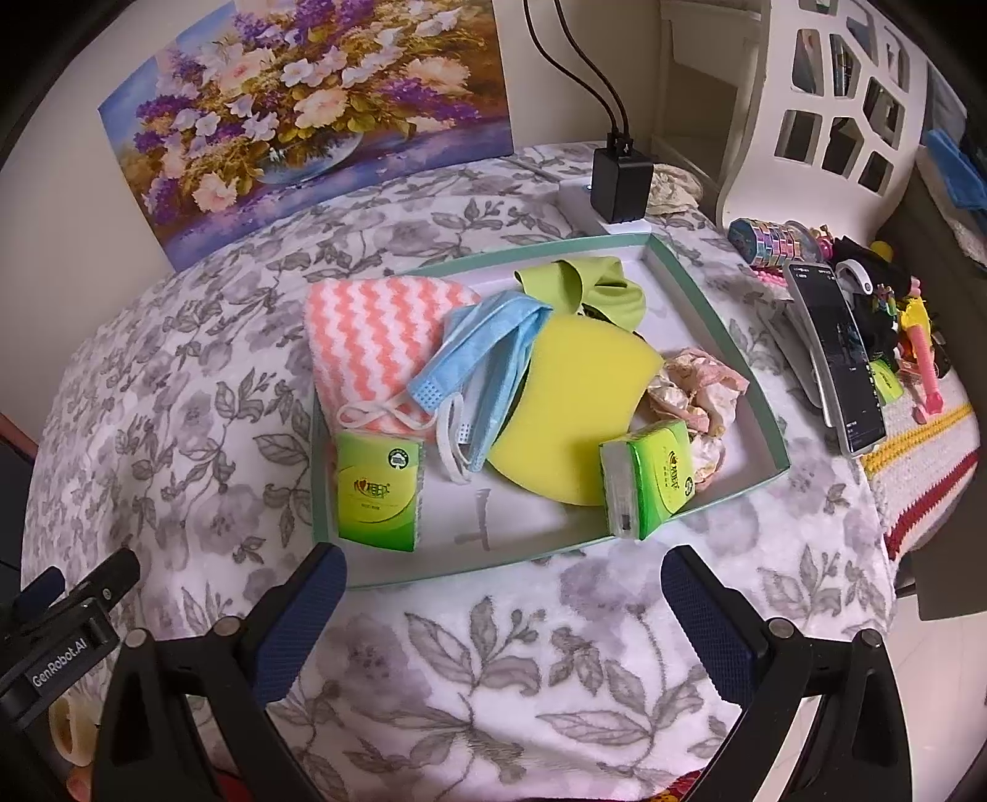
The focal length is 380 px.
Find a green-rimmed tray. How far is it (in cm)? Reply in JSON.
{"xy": [488, 522], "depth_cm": 21.8}
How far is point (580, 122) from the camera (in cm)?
42.6
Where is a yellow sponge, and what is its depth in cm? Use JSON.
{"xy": [591, 371], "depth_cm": 18.9}
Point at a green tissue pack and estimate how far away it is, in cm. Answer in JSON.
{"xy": [646, 466], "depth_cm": 16.0}
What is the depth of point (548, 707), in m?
0.168
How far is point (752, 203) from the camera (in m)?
0.301
